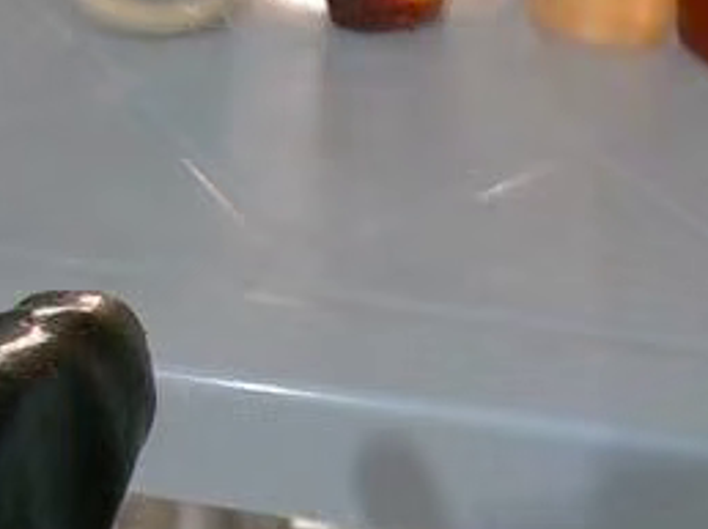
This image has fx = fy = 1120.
- What is the distance between the camera and the spot at (338,297) (mm)?
- 266 millimetres
- What's the depth to the spot at (262,171) (mm)?
- 319 millimetres
- depth from camera for the spot at (684,360)
I need it in mm.
- 250 millimetres
- The spot at (12,478): less than 30 millimetres from camera? True or false?
- false
- Along the optical axis, what's the offset from the spot at (670,431) to the spot at (12,206) (mm)?
- 66 millimetres
- Taking depth into account, what's the distance between the spot at (12,478) and the spot at (670,431) (mm)?
- 179 millimetres
